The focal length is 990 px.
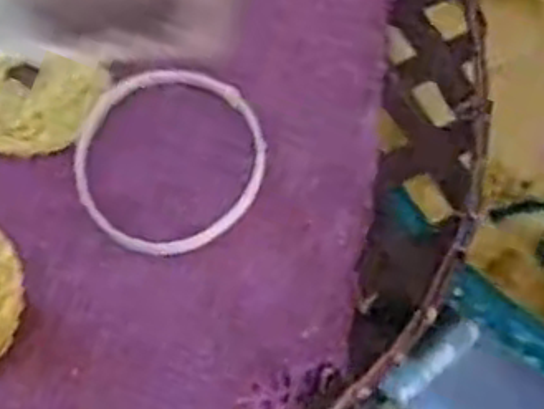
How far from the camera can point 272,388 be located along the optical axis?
43.2 centimetres

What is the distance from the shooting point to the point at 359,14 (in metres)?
0.494

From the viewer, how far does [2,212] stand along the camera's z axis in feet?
1.530

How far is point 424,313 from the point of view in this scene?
447 millimetres

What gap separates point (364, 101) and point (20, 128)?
0.166 m

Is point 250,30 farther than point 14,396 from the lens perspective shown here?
Yes

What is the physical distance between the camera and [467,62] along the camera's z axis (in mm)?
488

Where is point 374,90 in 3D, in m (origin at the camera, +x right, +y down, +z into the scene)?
(0.050, -0.055, 0.481)

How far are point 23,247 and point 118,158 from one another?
0.060 metres

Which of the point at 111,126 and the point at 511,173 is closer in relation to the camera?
the point at 111,126

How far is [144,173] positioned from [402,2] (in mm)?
156

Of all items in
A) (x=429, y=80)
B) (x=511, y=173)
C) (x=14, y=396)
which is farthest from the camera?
(x=511, y=173)

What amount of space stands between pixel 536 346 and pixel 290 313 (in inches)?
4.34

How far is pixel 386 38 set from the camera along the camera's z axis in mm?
490

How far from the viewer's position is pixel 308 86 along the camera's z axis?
1.573ft

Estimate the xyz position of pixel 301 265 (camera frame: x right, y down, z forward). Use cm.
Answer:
(1.3, 2.7, 45.3)

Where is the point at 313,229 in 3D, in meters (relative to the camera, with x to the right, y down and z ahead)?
(0.019, 0.011, 0.458)

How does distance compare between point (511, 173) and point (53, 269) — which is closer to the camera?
point (53, 269)

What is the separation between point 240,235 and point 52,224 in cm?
8.8

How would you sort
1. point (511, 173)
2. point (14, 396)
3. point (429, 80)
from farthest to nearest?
point (511, 173), point (429, 80), point (14, 396)

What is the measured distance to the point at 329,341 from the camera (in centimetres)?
44.3

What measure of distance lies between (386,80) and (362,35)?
26mm

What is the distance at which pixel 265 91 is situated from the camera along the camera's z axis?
475mm
